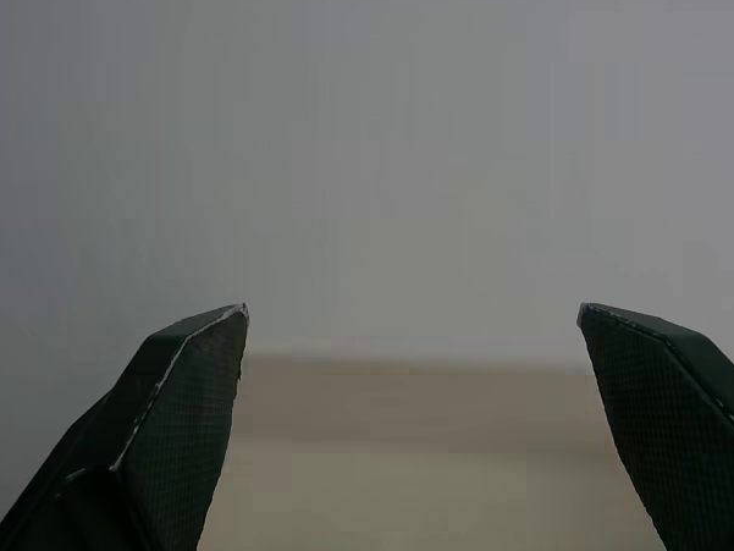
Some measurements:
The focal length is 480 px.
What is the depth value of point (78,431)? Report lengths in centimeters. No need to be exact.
6
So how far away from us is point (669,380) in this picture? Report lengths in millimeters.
71
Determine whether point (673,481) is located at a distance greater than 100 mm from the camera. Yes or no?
no
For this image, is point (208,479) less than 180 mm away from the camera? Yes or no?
yes
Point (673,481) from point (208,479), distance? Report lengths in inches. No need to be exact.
3
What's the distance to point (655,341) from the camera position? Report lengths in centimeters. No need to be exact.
7
